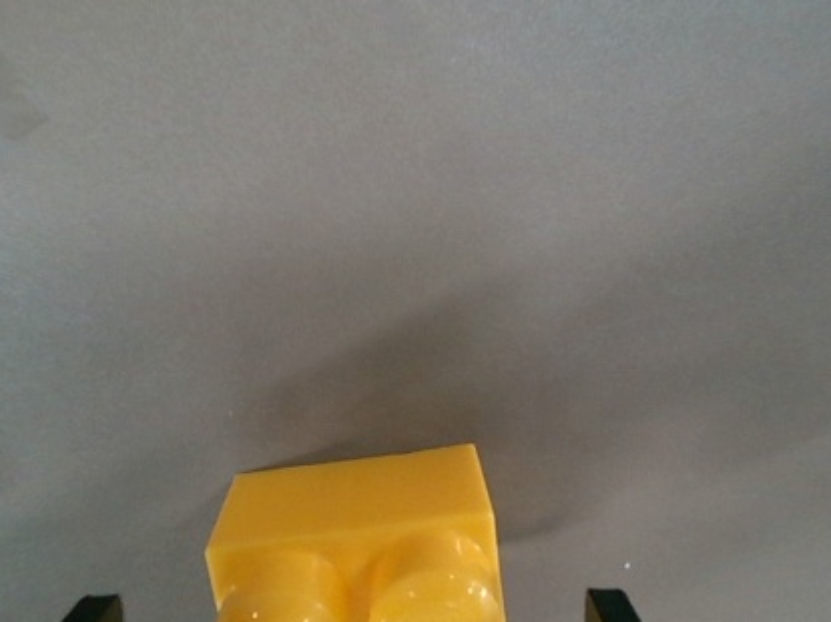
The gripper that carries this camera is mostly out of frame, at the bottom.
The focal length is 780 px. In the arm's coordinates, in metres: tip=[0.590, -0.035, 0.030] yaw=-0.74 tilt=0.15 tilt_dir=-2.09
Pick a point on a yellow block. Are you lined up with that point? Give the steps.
Yellow block: pixel (356, 576)
Spot straight below the gripper: (358, 607)
Error right in the picture: about 0.000 m
Error up in the picture: about 0.007 m
Picture right, in the arm's axes = (cos(yaw), sin(yaw)) = (cos(-0.74), sin(-0.74)) = (0.738, -0.674)
Picture up, in the arm's axes = (-sin(yaw), cos(yaw)) = (0.674, 0.738)
Move = error right * picture right + error up * picture up = 0.000 * (0.738, -0.674) + 0.007 * (0.674, 0.738) = (0.005, 0.005) m
Target = tip + move = (0.590, -0.035) + (0.005, 0.005) = (0.595, -0.030) m
Length of the move = sqrt(0.005^2 + 0.005^2) = 0.007 m
Lined up (within 0.02 m)? 0.007 < 0.02, so yes
